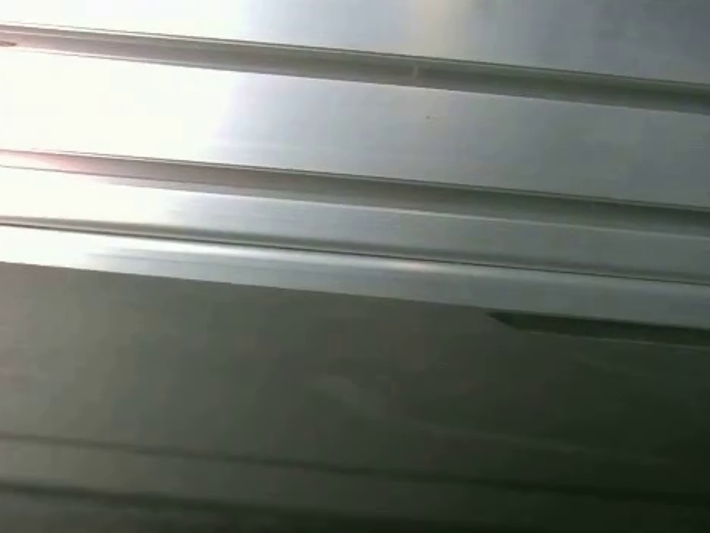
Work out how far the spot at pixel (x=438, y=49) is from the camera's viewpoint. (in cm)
19.5
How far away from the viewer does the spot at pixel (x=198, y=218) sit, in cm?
21.9
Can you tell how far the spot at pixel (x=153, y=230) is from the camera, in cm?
22.0
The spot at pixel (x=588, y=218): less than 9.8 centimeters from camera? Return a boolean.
False
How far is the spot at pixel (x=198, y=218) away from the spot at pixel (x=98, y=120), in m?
0.045
